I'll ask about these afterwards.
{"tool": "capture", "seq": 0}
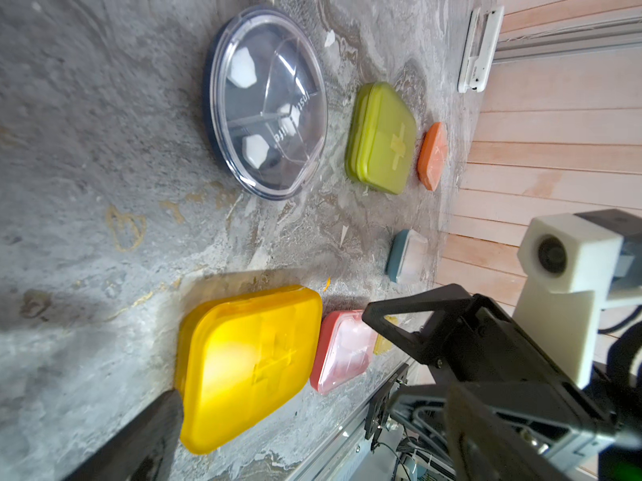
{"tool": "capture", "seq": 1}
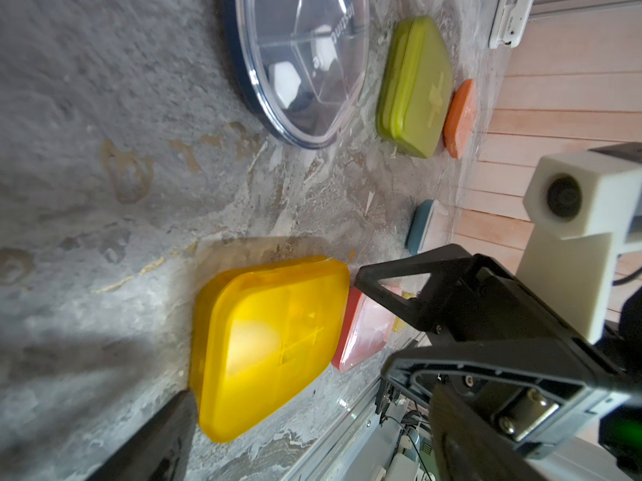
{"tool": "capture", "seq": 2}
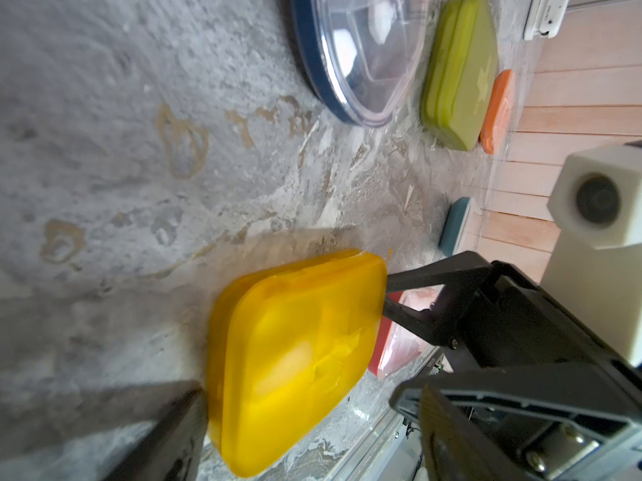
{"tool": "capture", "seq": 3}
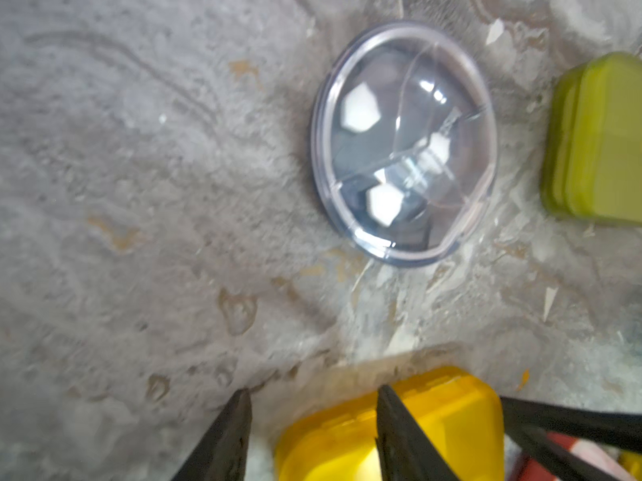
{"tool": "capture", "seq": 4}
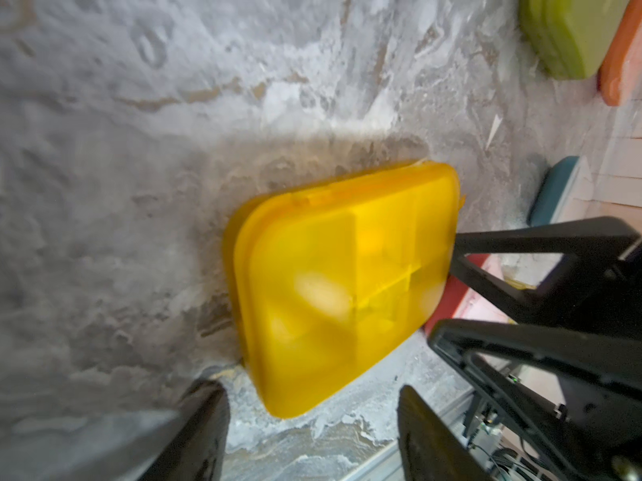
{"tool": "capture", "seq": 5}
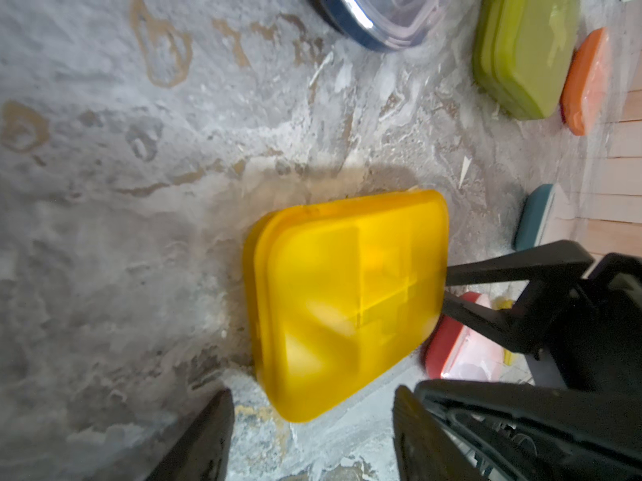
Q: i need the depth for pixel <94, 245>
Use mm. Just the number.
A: 63
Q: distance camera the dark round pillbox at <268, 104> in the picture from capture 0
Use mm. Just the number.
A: 129
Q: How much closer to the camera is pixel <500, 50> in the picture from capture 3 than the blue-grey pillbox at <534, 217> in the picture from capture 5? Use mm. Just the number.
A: 121
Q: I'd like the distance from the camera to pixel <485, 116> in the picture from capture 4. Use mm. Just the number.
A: 150
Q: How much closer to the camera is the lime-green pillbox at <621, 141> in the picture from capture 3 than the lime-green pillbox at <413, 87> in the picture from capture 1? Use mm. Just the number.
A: 47
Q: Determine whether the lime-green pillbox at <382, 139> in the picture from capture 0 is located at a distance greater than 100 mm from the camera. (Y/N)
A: Y.
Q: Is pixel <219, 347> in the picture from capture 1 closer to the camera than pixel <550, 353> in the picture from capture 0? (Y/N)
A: Y.
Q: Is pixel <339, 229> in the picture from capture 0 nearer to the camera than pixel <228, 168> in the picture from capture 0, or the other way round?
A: pixel <228, 168> in the picture from capture 0
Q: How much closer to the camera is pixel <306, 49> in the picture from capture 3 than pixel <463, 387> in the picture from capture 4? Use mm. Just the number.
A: 202
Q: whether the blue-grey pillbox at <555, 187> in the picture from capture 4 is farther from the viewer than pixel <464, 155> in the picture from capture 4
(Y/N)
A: Y.
